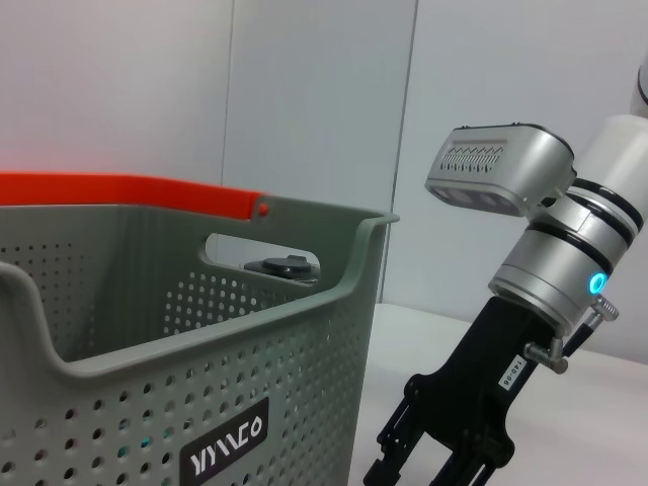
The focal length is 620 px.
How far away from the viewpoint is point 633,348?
32.03 inches

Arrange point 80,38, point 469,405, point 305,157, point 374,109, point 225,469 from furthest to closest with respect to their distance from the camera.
point 374,109 > point 305,157 > point 80,38 > point 469,405 > point 225,469

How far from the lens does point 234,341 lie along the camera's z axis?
25.7 cm

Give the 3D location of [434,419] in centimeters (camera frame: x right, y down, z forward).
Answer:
(7.1, 10.4, 37.2)

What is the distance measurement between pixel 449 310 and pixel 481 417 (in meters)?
0.57

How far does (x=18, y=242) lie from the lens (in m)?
0.44

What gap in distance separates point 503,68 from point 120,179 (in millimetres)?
573

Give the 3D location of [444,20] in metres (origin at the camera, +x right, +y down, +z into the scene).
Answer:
(0.180, -0.319, 0.876)

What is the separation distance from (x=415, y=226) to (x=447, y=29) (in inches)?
11.09

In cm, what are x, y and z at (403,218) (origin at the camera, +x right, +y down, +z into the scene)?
(13.0, -4.3, 92.9)

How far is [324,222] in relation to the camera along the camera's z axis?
1.444 feet

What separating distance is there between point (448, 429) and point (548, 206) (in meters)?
0.15

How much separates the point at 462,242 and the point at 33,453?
77.1 centimetres

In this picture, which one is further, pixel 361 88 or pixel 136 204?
pixel 361 88

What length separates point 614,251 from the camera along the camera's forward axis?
0.37 metres

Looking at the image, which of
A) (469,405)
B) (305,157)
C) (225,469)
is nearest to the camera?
(225,469)

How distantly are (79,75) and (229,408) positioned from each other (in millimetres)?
313

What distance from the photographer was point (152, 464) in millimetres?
229

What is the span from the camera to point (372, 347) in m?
0.73

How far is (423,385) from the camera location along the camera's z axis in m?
0.38

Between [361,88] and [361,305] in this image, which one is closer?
[361,305]

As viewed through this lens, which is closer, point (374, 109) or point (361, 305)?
point (361, 305)

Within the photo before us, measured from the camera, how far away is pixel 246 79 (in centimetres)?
61.6
